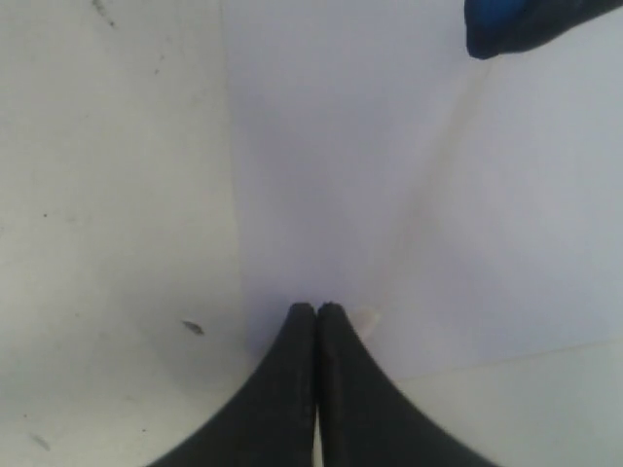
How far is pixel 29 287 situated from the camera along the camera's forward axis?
11.0 cm

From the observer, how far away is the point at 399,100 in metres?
0.13

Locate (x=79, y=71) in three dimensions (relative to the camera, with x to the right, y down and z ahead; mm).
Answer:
(-53, -32, 112)

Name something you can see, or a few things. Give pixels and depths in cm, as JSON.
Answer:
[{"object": "paper", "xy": [331, 157], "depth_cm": 12.8}]

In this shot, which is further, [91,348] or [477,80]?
[477,80]

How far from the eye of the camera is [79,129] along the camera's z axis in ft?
0.37

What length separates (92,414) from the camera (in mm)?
114

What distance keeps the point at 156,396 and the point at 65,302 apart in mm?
31

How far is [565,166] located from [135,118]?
0.12m

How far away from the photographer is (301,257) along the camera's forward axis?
127mm

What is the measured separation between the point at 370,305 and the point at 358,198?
0.096 ft

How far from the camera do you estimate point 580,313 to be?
0.15 meters

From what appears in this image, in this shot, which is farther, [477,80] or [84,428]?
[477,80]

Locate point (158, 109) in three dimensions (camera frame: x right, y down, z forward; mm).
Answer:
(-37, -25, 117)

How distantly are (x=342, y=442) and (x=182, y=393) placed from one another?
6.7 cm

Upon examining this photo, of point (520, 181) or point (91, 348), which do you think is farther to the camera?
point (520, 181)

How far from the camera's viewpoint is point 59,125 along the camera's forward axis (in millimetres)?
111

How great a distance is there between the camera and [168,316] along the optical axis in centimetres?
11.8
